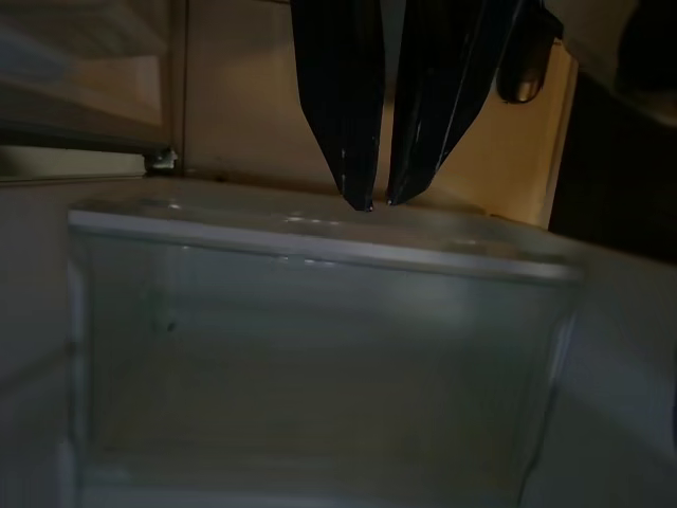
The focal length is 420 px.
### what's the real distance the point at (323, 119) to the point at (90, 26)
20.6cm

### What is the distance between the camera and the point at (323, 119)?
7.5cm

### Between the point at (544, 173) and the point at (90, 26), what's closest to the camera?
the point at (90, 26)

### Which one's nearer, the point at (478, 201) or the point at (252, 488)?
the point at (252, 488)

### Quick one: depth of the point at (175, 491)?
36.8cm

